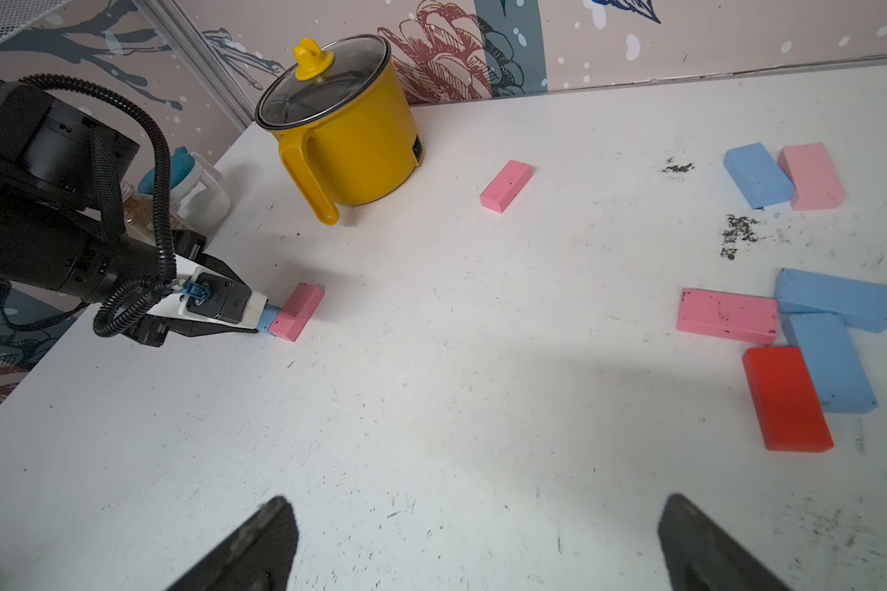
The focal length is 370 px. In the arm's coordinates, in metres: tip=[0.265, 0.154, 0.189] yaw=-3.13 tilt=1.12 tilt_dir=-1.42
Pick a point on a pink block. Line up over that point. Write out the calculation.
Pink block: pixel (714, 314)
Where the gripper would land: (559, 562)
Error right in the image ~ 0.134 m
Error up in the image ~ 0.140 m
Image right, in the arm's axes = (cos(yaw), sin(yaw)) = (cos(-3.13), sin(-3.13)) = (-1.000, -0.012)
Image up, in the arm's axes = (-sin(yaw), cos(yaw)) = (0.012, -1.000)
Move = error right * image right + error up * image up = 0.134 * (-1.000, -0.012) + 0.140 * (0.012, -1.000) = (-0.132, -0.142) m
New position = tip + move = (0.265, 0.154) + (-0.132, -0.142) = (0.133, 0.012) m
Length of the move = sqrt((-0.132)**2 + (-0.142)**2) = 0.194 m
Lined up before moving (within 0.02 m)? 0.194 >= 0.02, so no
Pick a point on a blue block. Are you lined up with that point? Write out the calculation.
Blue block: pixel (816, 332)
Where the gripper would land: (559, 562)
Error right in the image ~ 0.187 m
Error up in the image ~ 0.118 m
Image right, in the arm's axes = (cos(yaw), sin(yaw)) = (cos(-3.13), sin(-3.13)) = (-1.000, -0.012)
Image up, in the arm's axes = (-sin(yaw), cos(yaw)) = (0.012, -1.000)
Move = error right * image right + error up * image up = 0.187 * (-1.000, -0.012) + 0.118 * (0.012, -1.000) = (-0.186, -0.120) m
New position = tip + move = (0.265, 0.154) + (-0.186, -0.120) = (0.079, 0.034) m
Length of the move = sqrt((-0.186)**2 + (-0.120)**2) = 0.221 m
Lined up (within 0.02 m)? 0.221 >= 0.02, so no
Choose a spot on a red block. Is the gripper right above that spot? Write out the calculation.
Red block: pixel (794, 427)
Where the gripper would land: (559, 562)
Error right in the image ~ 0.152 m
Error up in the image ~ 0.062 m
Image right, in the arm's axes = (cos(yaw), sin(yaw)) = (cos(-3.13), sin(-3.13)) = (-1.000, -0.012)
Image up, in the arm's axes = (-sin(yaw), cos(yaw)) = (0.012, -1.000)
Move = error right * image right + error up * image up = 0.152 * (-1.000, -0.012) + 0.062 * (0.012, -1.000) = (-0.151, -0.064) m
New position = tip + move = (0.265, 0.154) + (-0.151, -0.064) = (0.114, 0.090) m
Length of the move = sqrt((-0.151)**2 + (-0.064)**2) = 0.164 m
Lined up (within 0.02 m)? 0.164 >= 0.02, so no
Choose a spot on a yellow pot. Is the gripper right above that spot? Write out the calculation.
Yellow pot: pixel (333, 109)
Where the gripper would land: (559, 562)
Error right in the image ~ -0.168 m
Error up in the image ~ 0.358 m
Image right, in the arm's axes = (cos(yaw), sin(yaw)) = (cos(-3.13), sin(-3.13)) = (-1.000, -0.012)
Image up, in the arm's axes = (-sin(yaw), cos(yaw)) = (0.012, -1.000)
Move = error right * image right + error up * image up = -0.168 * (-1.000, -0.012) + 0.358 * (0.012, -1.000) = (0.172, -0.356) m
New position = tip + move = (0.265, 0.154) + (0.172, -0.356) = (0.437, -0.202) m
Length of the move = sqrt(0.172**2 + (-0.356)**2) = 0.395 m
Lined up (within 0.02 m)? 0.395 >= 0.02, so no
